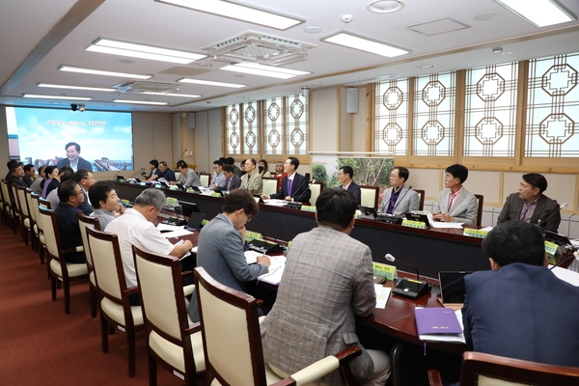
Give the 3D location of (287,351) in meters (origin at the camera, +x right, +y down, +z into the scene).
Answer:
(-0.01, 0.64, 1.58)

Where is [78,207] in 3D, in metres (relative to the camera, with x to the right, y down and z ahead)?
(-1.97, 0.14, 3.64)

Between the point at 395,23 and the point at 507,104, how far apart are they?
286cm

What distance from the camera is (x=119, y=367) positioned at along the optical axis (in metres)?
2.49

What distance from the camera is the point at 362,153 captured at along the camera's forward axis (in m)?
7.24

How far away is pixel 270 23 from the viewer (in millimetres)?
3756

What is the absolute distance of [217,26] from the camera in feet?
12.7

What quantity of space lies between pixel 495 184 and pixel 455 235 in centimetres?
367

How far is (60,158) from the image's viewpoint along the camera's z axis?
1088 centimetres

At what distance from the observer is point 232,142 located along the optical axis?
35.3 ft

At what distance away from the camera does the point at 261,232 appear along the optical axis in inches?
171

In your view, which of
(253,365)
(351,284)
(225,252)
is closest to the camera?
(253,365)

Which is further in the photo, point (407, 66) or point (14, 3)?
point (407, 66)

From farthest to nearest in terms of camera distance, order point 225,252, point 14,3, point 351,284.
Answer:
1. point 14,3
2. point 225,252
3. point 351,284

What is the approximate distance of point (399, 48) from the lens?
475 centimetres

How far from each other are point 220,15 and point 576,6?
3113 mm

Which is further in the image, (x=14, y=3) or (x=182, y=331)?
(x=14, y=3)

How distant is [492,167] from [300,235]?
16.8 feet

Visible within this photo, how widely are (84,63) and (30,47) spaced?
86 centimetres

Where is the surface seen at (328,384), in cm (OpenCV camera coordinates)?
(16, 78, 158)

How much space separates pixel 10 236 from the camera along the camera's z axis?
6.37 meters

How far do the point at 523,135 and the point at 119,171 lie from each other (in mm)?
10557
